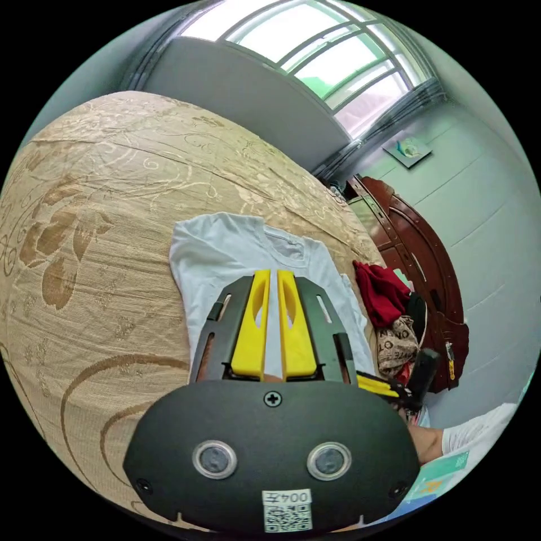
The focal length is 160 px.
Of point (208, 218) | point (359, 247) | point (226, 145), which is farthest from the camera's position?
point (359, 247)

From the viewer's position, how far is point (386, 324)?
23.38 inches

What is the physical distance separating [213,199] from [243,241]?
13.6cm

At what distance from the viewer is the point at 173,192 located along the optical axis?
0.940ft

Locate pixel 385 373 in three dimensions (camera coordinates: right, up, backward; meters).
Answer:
(0.493, -0.427, -0.506)

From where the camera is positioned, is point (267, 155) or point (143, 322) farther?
point (267, 155)

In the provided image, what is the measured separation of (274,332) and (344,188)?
2121mm

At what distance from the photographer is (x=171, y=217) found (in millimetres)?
263

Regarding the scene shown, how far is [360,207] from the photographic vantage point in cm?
149.0

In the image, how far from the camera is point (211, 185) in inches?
14.76

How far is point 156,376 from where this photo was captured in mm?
150

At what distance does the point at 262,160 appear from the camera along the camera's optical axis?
2.344ft

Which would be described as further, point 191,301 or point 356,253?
point 356,253

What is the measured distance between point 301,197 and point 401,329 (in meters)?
0.82

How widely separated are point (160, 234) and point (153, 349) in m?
0.19

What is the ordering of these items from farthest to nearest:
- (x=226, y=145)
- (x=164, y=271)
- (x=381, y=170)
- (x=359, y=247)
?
(x=381, y=170) → (x=359, y=247) → (x=226, y=145) → (x=164, y=271)

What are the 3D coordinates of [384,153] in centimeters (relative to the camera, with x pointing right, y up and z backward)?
(149.4, 162.9, -140.7)

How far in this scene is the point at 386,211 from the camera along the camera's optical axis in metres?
1.36

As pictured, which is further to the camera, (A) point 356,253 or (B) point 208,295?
(A) point 356,253

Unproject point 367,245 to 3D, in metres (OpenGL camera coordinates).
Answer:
(0.833, 0.259, -1.221)

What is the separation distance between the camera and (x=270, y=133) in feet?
4.30

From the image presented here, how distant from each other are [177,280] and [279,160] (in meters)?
1.04

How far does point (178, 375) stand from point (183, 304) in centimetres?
10.6
